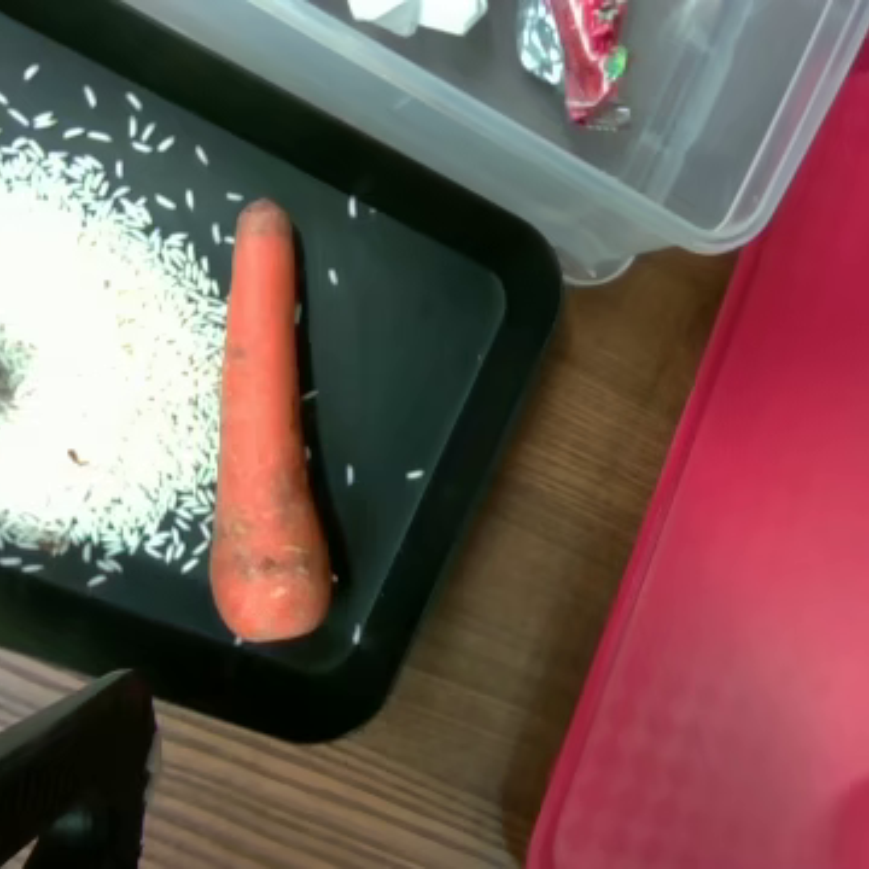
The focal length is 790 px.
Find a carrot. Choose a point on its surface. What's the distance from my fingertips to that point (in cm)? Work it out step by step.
Where the fingertips would meet: pixel (534, 713), depth ≈ 9.5 cm
Carrot: pixel (269, 570), depth ≈ 24.5 cm
Forward = object depth − fingertip depth = 24.5 − 9.5 = 15.0 cm
Right of the fingertips ≈ -8.5 cm
Down from the fingertips ≈ 0.8 cm
Distance = √(forward² + right² + down²) = √(15.0² + (-8.5)² + 0.8²) = 17.3 cm
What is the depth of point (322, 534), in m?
0.264
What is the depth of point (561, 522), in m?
0.314
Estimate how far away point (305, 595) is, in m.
0.250
